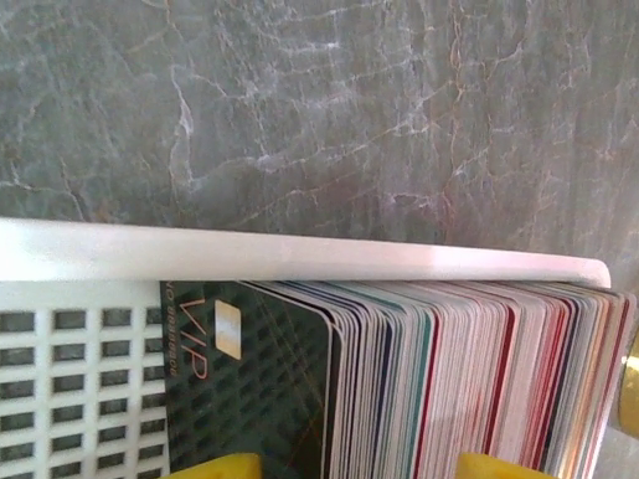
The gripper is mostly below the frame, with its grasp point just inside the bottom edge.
**Question:** Looking down from my wrist, is the credit cards at pixel (454, 410) off to my left? Yes or no?
**Answer:** no

**Question:** Does the white tray at pixel (68, 371) lie on the left-hand or right-hand side of the gripper?
**Answer:** To center on the white tray at pixel (68, 371), the arm must translate left.

